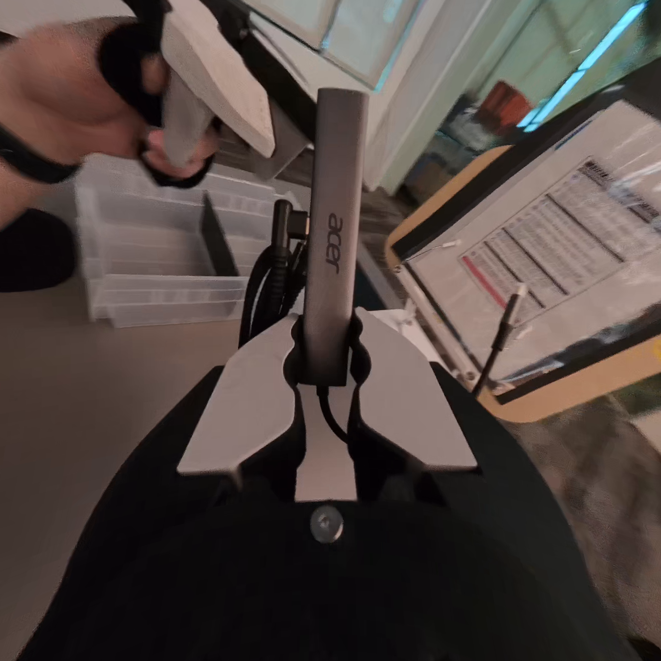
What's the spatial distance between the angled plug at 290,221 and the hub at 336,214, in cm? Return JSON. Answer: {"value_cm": 2.1}
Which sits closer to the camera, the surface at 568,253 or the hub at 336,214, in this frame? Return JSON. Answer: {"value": "hub at 336,214"}
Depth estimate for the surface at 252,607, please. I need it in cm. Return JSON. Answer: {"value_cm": 4.1}
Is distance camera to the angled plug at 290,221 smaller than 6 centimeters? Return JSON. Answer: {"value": false}
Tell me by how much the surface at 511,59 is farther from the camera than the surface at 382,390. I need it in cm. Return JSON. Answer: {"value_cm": 311.0}
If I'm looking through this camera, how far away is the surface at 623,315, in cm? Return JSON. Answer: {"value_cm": 29.8}
